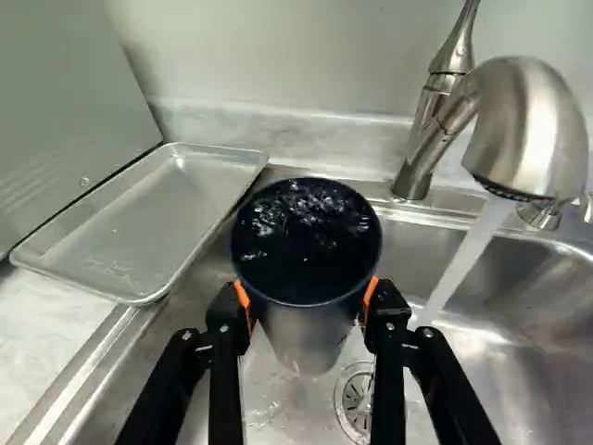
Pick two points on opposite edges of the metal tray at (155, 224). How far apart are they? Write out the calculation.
Real size: about 33.4 cm
Opposite edges: (69, 282), (263, 153)
Size in pixels = sqrt((263 - 69)^2 + (282 - 153)^2) = 233 px
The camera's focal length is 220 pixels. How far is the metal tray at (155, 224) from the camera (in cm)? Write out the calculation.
Depth = focal length * real size / size in pixels = 220 * 33.4 / 233 = 31.5 cm
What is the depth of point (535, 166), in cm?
9.3
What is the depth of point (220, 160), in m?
0.447
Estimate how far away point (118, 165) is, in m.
0.375
